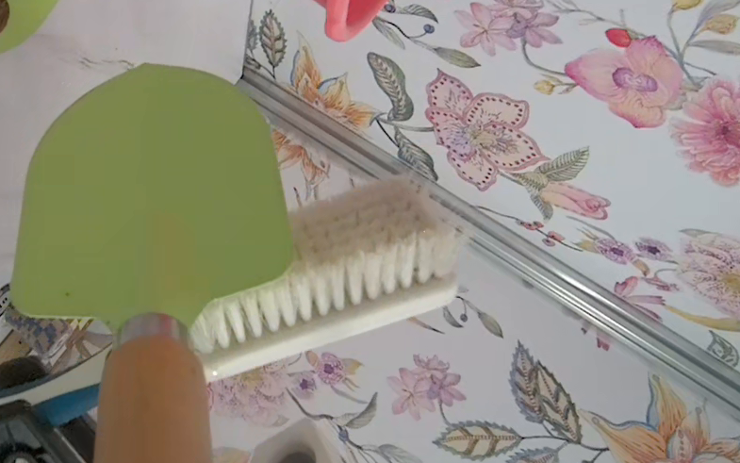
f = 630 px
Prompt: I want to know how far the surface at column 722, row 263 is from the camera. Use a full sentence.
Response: The estimated depth of the surface at column 722, row 263 from the camera is 32.9 inches.

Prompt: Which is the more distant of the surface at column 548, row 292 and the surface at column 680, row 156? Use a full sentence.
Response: Between the surface at column 680, row 156 and the surface at column 548, row 292, the one that lies farther from the camera is the surface at column 548, row 292.

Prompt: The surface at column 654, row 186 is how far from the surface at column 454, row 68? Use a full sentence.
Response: The surface at column 454, row 68 and the surface at column 654, row 186 sit about 8.9 inches from each other.

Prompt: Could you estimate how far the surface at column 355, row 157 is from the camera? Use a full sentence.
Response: The distance between the lens and the surface at column 355, row 157 is 37.5 inches.

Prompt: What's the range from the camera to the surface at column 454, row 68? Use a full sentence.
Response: The scene depth at the surface at column 454, row 68 is 30.6 inches.

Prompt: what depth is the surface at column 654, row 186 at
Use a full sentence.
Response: Measured from the camera, the surface at column 654, row 186 is 31.0 inches away.

